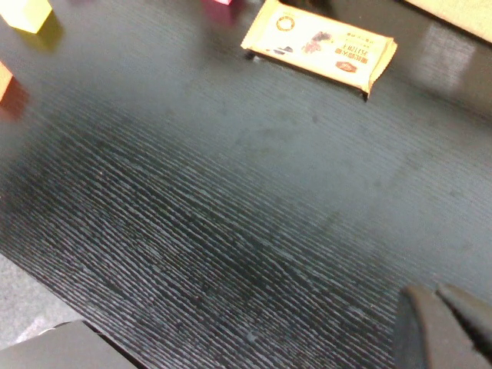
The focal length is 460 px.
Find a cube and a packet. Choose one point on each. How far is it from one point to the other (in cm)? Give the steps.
Cube: pixel (26, 15), depth: about 48.4 cm
Packet: pixel (337, 50), depth: about 45.5 cm
Gap in the image plane: about 31.7 cm
Depth gap = 48.4 - 45.5 = 2.9 cm
Straight-line distance = sqrt(gap in the image plane^2 + depth gap^2) = sqrt(31.7^2 + 2.9^2) = 31.8 cm
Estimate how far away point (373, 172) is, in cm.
42.5
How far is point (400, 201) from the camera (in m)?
0.415
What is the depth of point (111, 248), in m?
0.416
